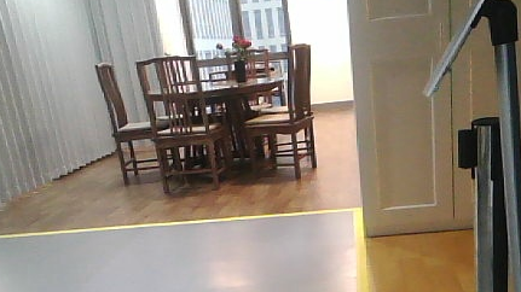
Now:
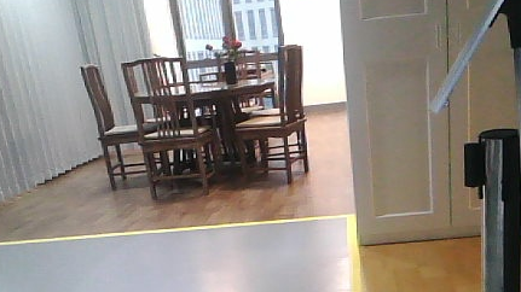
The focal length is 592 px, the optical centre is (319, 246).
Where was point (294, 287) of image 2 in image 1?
[303, 275]
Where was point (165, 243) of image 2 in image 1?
[178, 234]
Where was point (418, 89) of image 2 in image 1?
[422, 87]
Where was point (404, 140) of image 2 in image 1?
[408, 135]
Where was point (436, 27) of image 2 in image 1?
[440, 26]
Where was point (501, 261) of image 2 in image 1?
[490, 234]
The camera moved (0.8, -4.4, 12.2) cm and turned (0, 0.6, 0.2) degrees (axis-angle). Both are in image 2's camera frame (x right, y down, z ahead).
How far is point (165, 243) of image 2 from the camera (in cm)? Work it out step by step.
Same point in image 1: (178, 234)
Lens distortion: small
Corrected for the turn = (178, 234) rotated by (0, -0.6, -0.2) degrees = (171, 234)
Disparity in y = 234 - 243 = -9 px, too small to triangulate
Estimated depth ~ 335.3 cm
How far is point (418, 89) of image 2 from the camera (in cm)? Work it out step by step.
Same point in image 1: (422, 87)
Lens distortion: small
Corrected for the turn = (422, 87) rotated by (0, -0.6, -0.2) degrees = (415, 87)
Disparity in x = 415 - 418 = -3 px, too small to triangulate
Estimated depth ~ 269.7 cm
